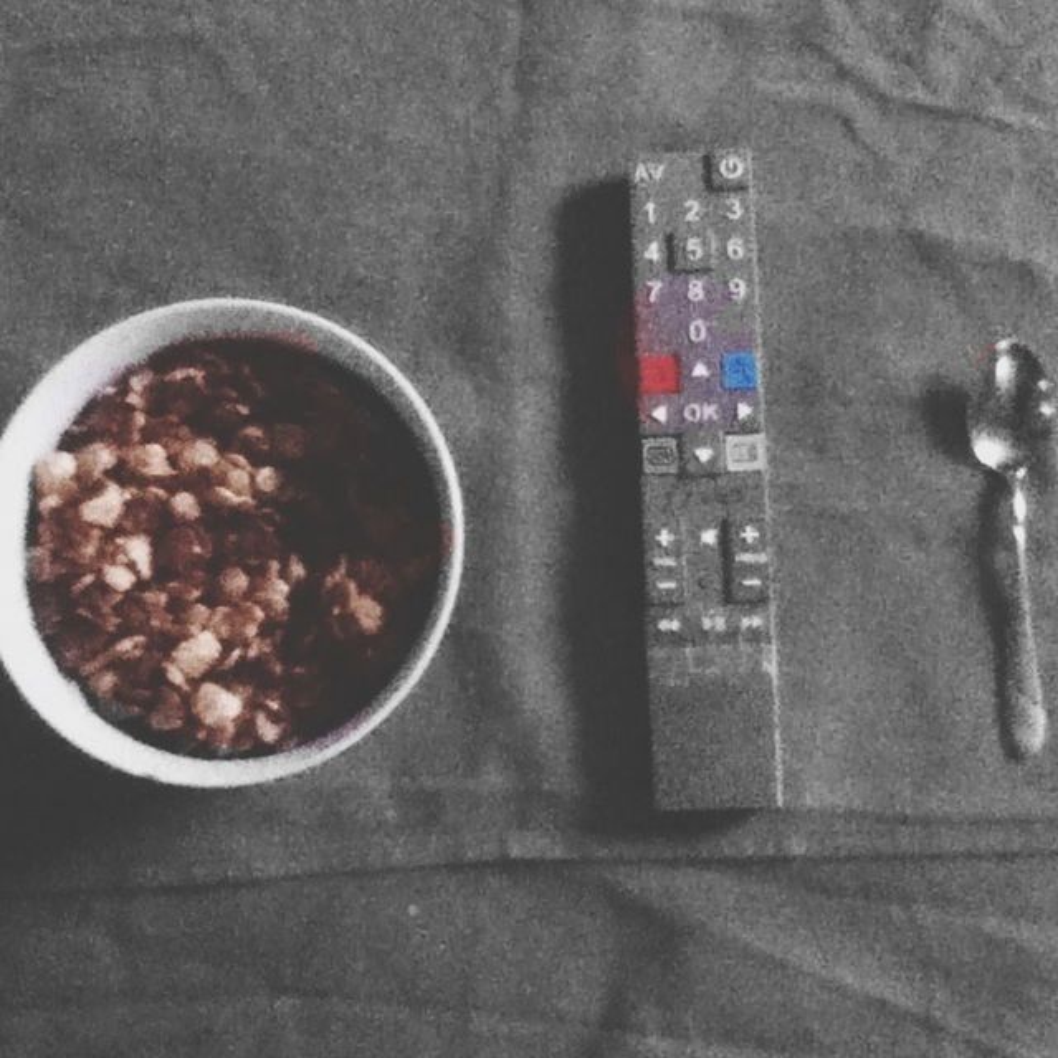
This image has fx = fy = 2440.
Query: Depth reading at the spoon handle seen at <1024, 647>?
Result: 75.5 centimeters from the camera.
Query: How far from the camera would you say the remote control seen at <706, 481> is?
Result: The remote control seen at <706, 481> sits about 75.5 centimeters away.
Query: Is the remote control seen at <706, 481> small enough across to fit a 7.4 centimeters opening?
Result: Yes
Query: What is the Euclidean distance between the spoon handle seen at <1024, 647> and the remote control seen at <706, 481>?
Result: approx 11.1 centimeters
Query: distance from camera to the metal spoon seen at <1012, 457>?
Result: I'd estimate 76.1 centimeters.
